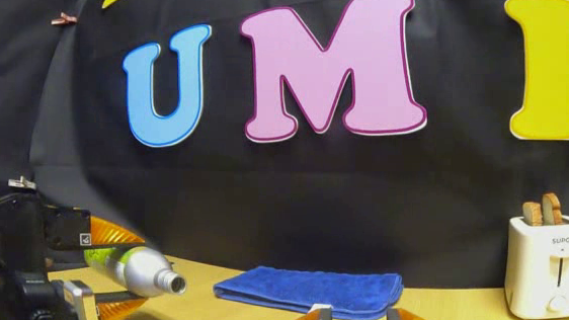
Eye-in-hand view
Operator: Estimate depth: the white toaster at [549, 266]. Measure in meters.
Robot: 0.292 meters
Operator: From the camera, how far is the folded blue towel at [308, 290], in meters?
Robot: 0.582 meters
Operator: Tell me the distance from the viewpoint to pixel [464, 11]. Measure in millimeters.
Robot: 466 millimeters
